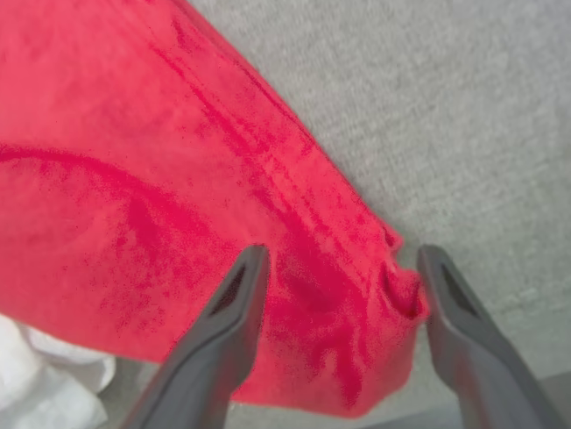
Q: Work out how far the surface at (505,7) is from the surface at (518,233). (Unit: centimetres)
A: approximately 6.1 cm
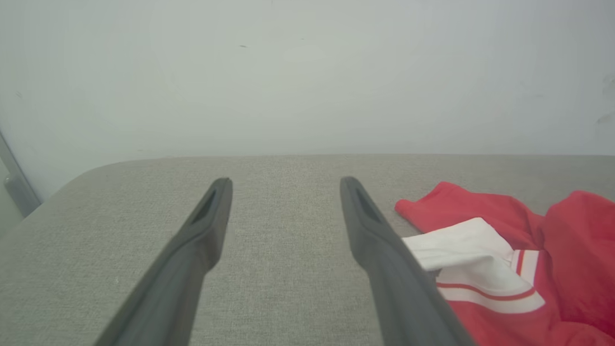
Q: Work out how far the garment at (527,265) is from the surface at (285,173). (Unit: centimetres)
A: approximately 30.3 cm
